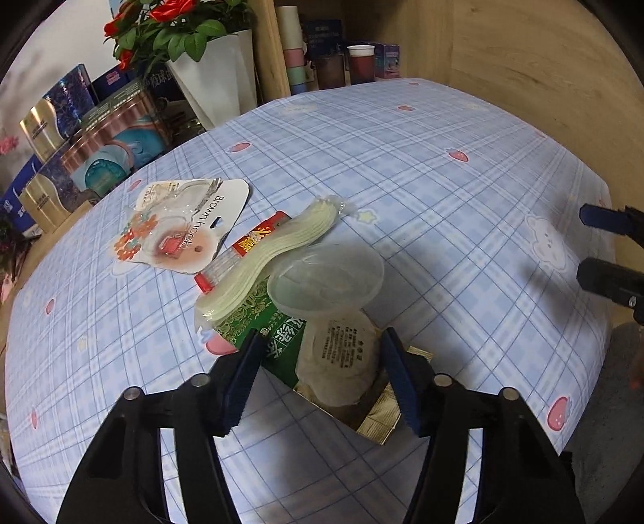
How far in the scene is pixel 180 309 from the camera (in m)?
0.16

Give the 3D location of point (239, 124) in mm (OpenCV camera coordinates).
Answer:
(-132, -234, 342)

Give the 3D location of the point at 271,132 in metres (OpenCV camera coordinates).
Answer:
(-0.067, -0.188, 0.302)

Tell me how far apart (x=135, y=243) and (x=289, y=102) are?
347 millimetres

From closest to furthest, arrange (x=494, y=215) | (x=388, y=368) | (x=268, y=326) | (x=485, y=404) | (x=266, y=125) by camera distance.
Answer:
1. (x=485, y=404)
2. (x=388, y=368)
3. (x=268, y=326)
4. (x=494, y=215)
5. (x=266, y=125)

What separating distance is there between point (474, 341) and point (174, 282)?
215 millimetres

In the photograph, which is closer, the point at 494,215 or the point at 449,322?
the point at 449,322

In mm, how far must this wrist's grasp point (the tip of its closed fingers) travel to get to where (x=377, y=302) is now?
41

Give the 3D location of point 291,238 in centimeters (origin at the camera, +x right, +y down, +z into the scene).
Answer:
(-2.0, -2.0, 16.5)

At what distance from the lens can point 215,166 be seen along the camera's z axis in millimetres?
265

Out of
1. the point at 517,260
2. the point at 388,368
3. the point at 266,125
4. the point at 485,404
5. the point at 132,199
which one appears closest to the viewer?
the point at 485,404

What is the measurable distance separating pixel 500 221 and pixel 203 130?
52.2 centimetres

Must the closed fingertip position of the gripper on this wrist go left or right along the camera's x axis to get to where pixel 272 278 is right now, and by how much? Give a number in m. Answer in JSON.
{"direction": "left", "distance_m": 0.029}

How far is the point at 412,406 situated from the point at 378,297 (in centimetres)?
8.2

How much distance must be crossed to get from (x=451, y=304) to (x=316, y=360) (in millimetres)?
93

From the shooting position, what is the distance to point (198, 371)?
130 millimetres

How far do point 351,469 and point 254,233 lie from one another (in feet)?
0.54

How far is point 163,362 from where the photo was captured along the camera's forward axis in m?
0.13

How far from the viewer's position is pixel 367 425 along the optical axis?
95 millimetres

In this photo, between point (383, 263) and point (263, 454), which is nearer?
point (263, 454)

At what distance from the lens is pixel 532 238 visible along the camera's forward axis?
0.519 ft

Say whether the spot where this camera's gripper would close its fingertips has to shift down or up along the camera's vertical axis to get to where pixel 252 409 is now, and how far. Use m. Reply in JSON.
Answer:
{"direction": "down", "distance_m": 0.042}

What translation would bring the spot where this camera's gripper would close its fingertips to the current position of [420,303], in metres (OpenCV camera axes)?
(0.061, -0.013, 0.011)

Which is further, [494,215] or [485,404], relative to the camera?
[494,215]

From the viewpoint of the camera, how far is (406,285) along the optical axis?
15.0 cm

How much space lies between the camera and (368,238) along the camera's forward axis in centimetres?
17.5

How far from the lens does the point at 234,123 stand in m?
0.35
